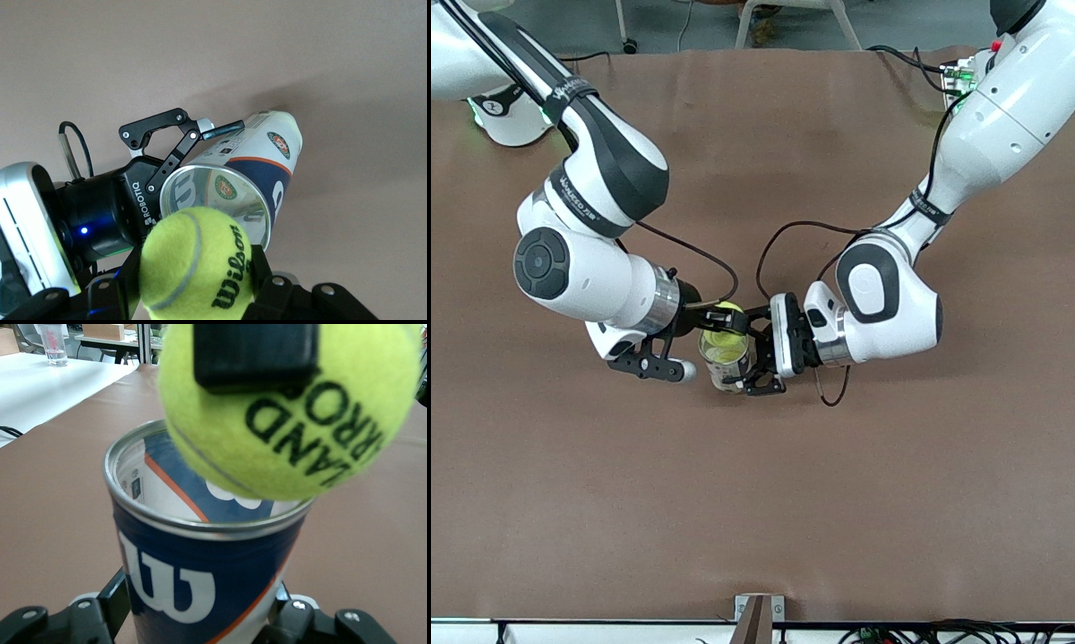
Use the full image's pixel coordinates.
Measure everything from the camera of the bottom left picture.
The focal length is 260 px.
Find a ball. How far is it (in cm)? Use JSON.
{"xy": [293, 417], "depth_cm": 6.1}
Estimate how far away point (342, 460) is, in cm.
6.9
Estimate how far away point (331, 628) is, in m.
0.102
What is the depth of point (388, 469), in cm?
54.2
